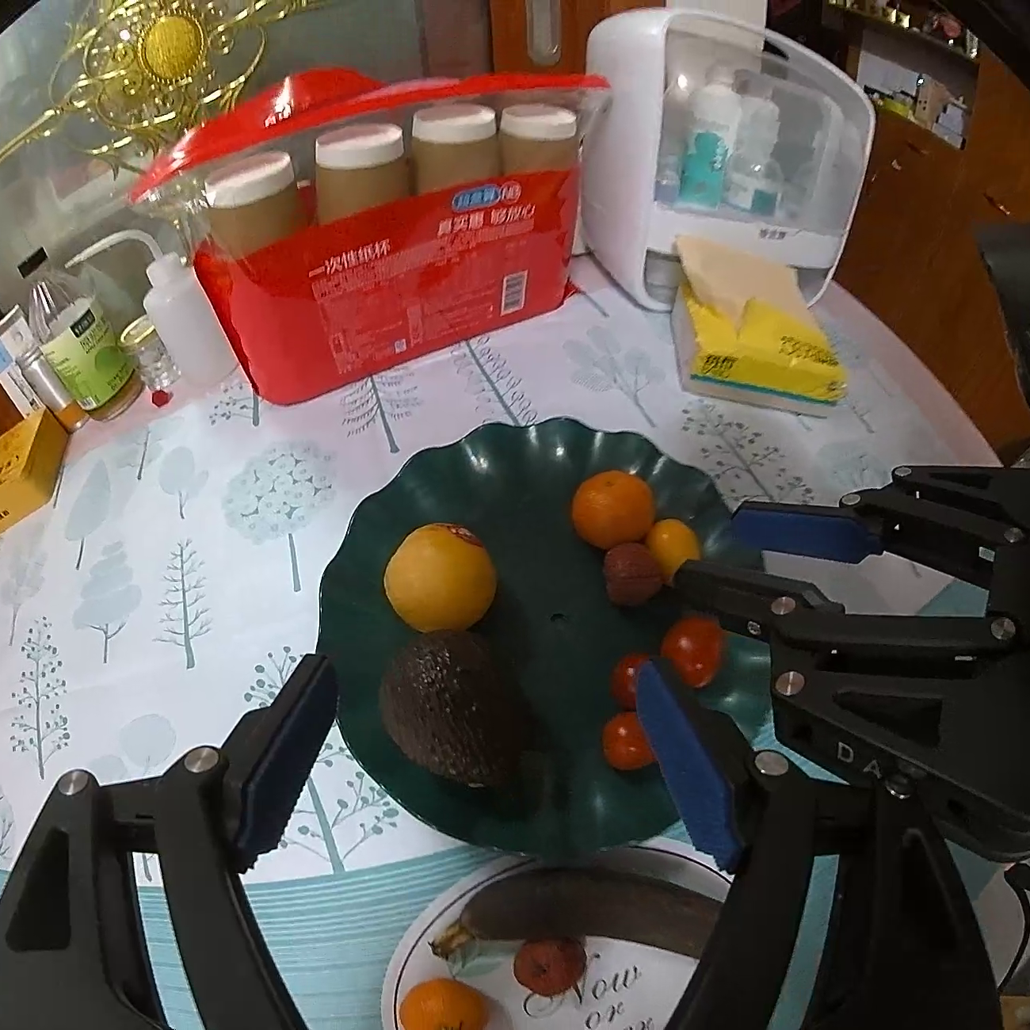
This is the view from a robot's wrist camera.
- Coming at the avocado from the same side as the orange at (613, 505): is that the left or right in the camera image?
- right
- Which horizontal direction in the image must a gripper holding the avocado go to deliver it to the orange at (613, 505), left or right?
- right
